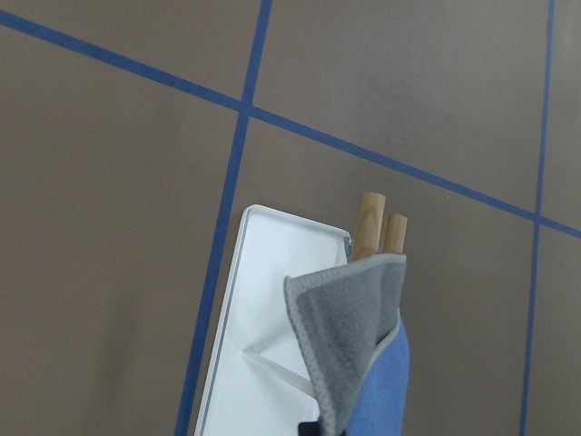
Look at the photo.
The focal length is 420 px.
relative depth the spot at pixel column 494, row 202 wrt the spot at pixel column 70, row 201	20.2 cm
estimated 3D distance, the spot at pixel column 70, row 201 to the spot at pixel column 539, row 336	53.4 cm
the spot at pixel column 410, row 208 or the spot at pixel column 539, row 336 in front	The spot at pixel column 410, row 208
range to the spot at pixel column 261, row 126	36.7 cm
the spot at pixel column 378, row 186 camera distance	42.1 cm
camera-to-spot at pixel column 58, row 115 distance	29.6 cm
